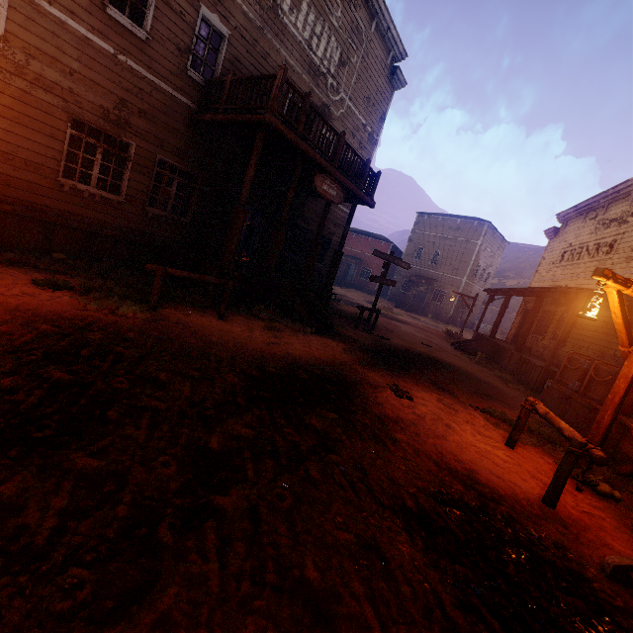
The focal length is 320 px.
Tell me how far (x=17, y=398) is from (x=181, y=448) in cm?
149

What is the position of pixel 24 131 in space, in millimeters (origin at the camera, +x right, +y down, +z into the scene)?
(-6111, -3877, 6617)

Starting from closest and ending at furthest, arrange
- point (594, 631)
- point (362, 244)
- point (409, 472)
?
point (594, 631), point (409, 472), point (362, 244)

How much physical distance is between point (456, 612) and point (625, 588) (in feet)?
6.94

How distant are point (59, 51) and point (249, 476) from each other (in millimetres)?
9279

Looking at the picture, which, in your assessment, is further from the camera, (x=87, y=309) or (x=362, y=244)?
(x=362, y=244)

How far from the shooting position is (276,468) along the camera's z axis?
297 centimetres

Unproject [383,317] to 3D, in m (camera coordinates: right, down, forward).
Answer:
(4.17, 0.09, 19.77)

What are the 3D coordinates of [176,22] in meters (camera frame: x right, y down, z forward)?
(-3.55, -7.46, 8.02)

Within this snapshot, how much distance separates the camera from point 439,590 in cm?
224

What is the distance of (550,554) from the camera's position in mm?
2982

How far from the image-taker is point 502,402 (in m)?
8.37

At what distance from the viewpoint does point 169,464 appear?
2586mm

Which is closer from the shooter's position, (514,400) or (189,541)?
(189,541)

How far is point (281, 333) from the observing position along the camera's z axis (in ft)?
25.7

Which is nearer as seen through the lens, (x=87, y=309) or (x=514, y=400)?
(x=87, y=309)

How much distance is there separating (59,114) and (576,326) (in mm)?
18233

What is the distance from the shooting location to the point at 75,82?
696 cm

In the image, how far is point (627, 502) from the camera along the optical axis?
468cm

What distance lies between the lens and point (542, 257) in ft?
62.8

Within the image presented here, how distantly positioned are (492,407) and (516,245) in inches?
3207

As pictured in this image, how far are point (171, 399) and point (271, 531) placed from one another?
190 centimetres

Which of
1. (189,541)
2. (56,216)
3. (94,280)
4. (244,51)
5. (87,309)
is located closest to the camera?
(189,541)
